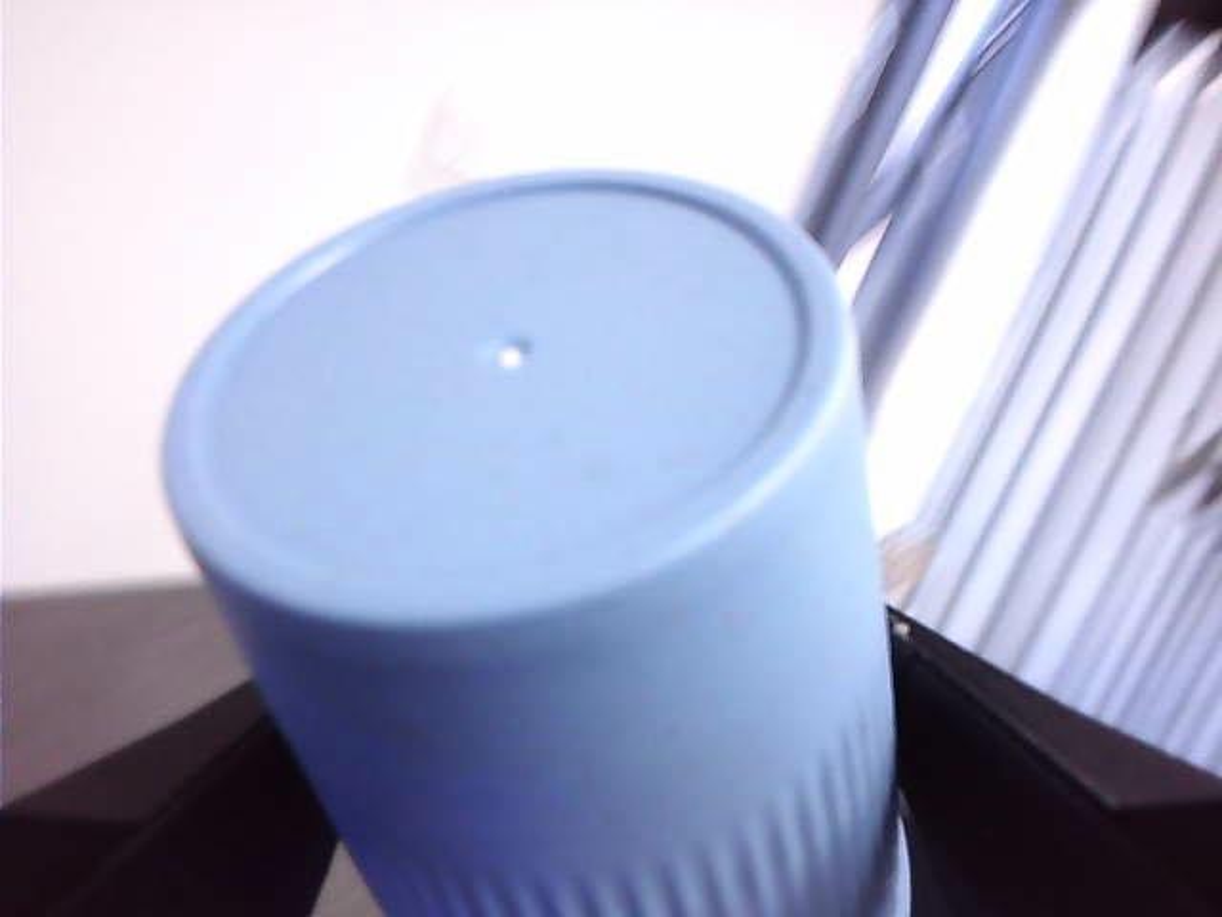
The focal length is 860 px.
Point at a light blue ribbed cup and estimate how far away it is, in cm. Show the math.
Pixel: (516, 463)
Edge pixels: (215, 589), (869, 531)
Apparent size = √((869 − 215)² + (589 − 531)²) = 657 px
Actual size ≈ 5.5 cm
Depth = focal length × actual size / apparent size = 860 × 5.5 / 657 = 7.2 cm
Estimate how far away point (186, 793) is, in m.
0.082
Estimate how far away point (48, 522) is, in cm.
72.3
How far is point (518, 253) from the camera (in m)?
0.085
